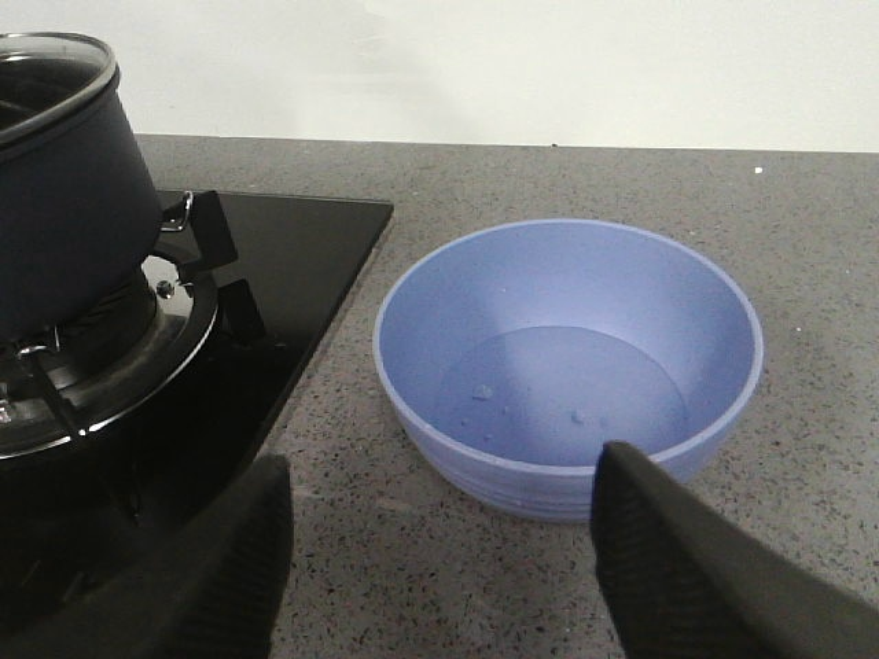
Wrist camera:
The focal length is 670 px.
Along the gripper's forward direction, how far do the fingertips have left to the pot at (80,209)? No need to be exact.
20 centimeters.
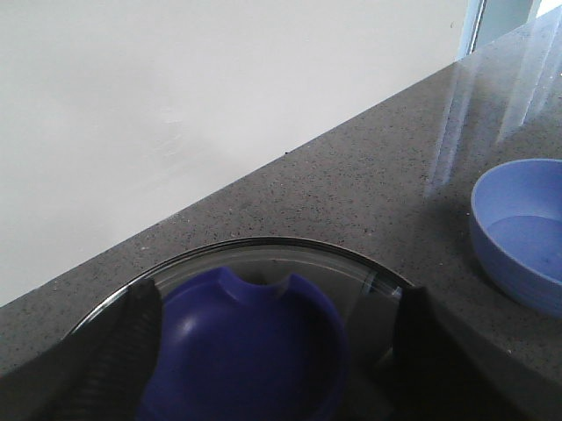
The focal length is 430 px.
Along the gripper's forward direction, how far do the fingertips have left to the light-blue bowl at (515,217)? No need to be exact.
27 centimeters.
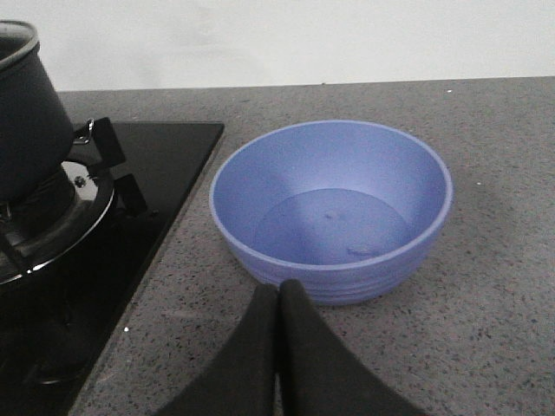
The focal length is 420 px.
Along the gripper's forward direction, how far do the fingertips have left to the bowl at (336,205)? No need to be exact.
21 centimeters.
